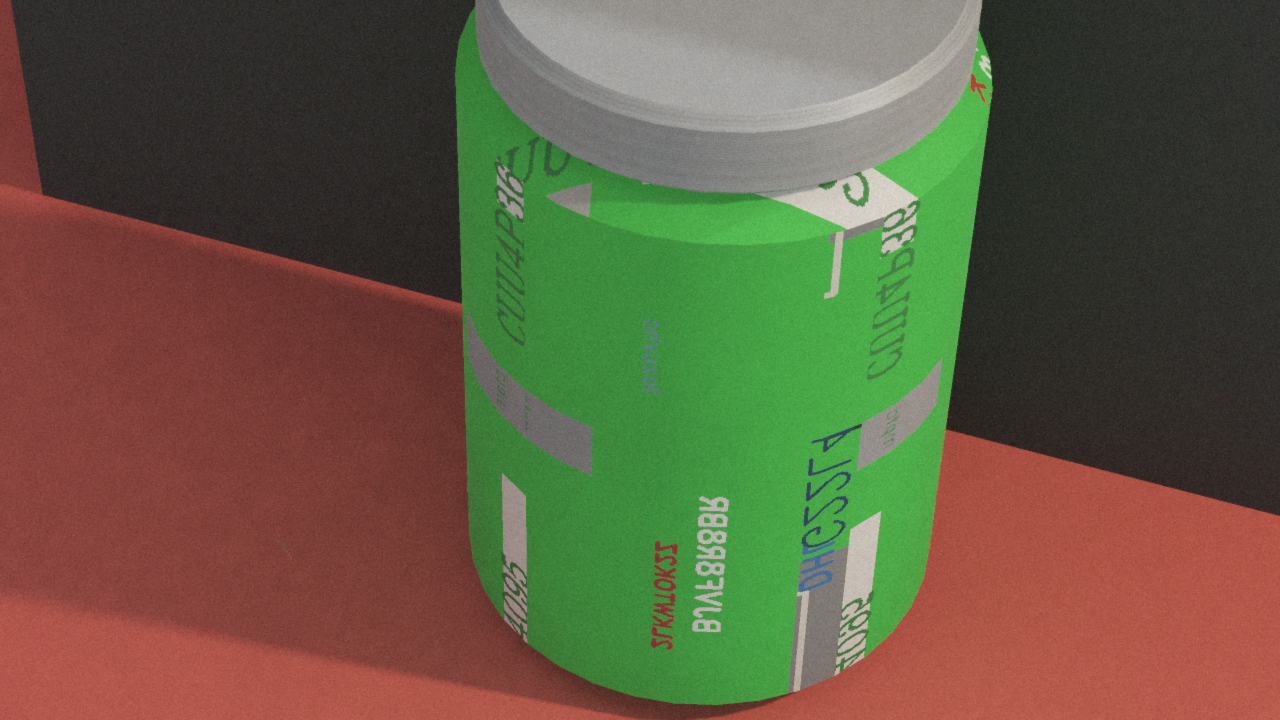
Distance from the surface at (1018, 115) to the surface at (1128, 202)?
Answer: About 2.4cm, straight-line.
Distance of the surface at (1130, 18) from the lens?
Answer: Somewhere near 45.9cm.
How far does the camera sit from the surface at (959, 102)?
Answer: 42.5cm.
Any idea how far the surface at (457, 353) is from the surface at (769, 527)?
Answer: It's about 11.4cm.
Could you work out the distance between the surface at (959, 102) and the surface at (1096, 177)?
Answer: I get 6.6cm.
